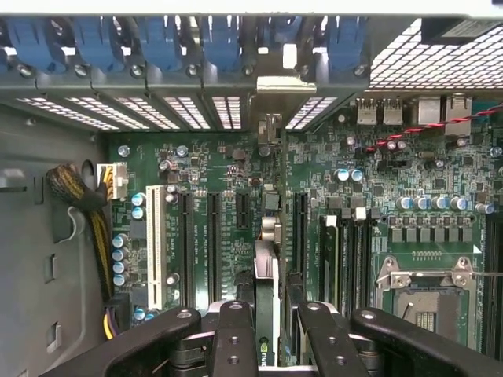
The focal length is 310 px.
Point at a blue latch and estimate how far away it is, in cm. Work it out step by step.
Pixel: (220, 39)
Edges: (203, 45), (240, 45)
Span in pixels = 240 - 203 = 37 px
Physical span ~ 1.2 cm
Distance = focal length * physical span / span in pixels = 310 * 1.2 / 37 = 10.1 cm
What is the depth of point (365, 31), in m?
0.10
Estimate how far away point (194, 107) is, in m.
0.15
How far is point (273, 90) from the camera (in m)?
0.12
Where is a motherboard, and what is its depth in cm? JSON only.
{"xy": [392, 180], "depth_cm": 22.6}
